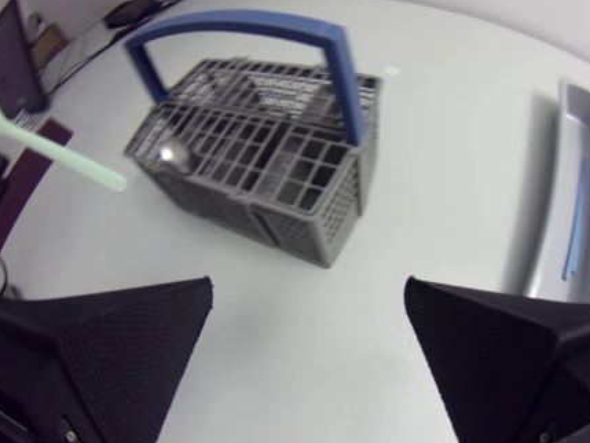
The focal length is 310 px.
What's the as-the-crow-flies distance from the surface at column 372, row 246 to the surface at column 201, row 79? Use a full sentence.

The direct distance between the surface at column 372, row 246 and the surface at column 201, row 79 works out to 252 millimetres.

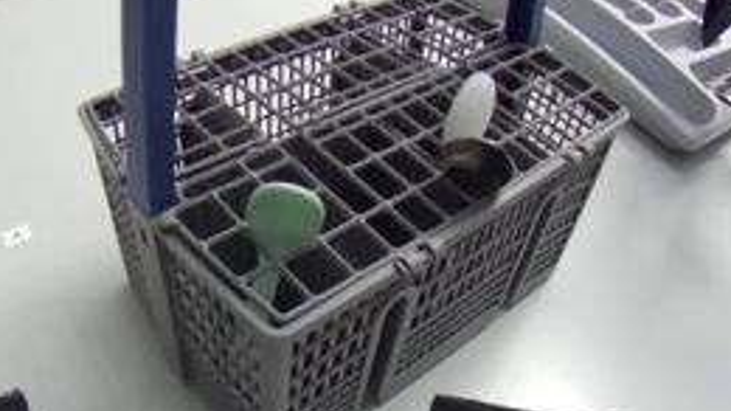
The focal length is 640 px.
What's the as-the-crow-flies distance from the surface at column 664, row 229 to the green-tipped utensil seen at column 285, row 220? Use a full sentence.

The direct distance between the surface at column 664, row 229 and the green-tipped utensil seen at column 285, row 220 works out to 331 millimetres.

